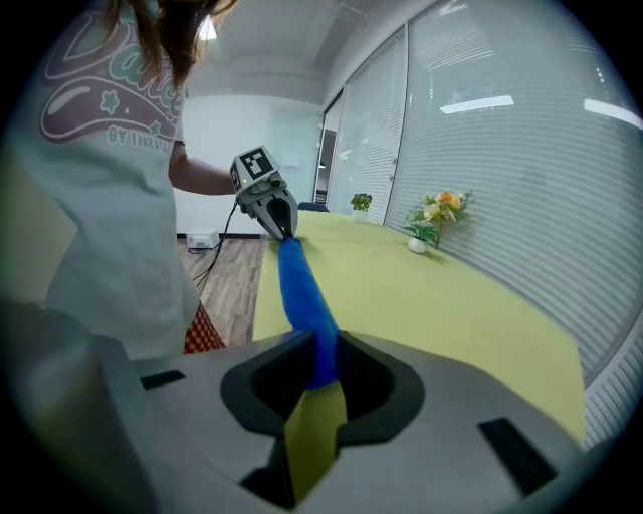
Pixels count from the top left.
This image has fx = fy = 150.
Question: Give me the depth of the towel located at column 300, row 292. In cm, please.
Answer: 15 cm

Question: What's the distance from my viewpoint to point column 390, row 300, in cm?
Answer: 20 cm

Question: Give me the depth of point column 299, row 132. In cm, please.
Answer: 201 cm

